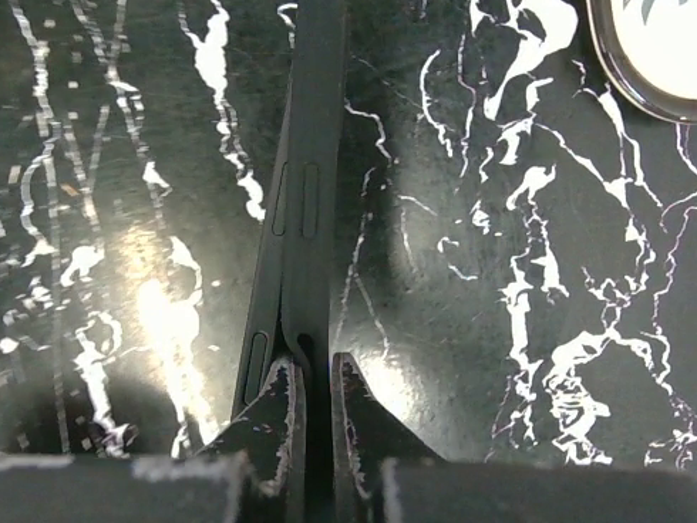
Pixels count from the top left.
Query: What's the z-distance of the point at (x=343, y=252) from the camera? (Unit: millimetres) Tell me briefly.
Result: Roughly 235 millimetres.
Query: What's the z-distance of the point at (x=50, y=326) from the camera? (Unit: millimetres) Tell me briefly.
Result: Roughly 238 millimetres.
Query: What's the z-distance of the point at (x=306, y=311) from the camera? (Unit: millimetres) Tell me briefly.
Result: Roughly 128 millimetres.
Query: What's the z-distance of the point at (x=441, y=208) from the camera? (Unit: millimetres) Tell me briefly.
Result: Roughly 232 millimetres.
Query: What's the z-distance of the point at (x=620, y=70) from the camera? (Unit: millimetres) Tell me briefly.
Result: Roughly 208 millimetres.
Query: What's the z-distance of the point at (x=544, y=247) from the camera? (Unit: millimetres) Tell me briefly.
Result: Roughly 237 millimetres.
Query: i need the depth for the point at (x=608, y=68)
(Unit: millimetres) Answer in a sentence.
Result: Its depth is about 207 millimetres.
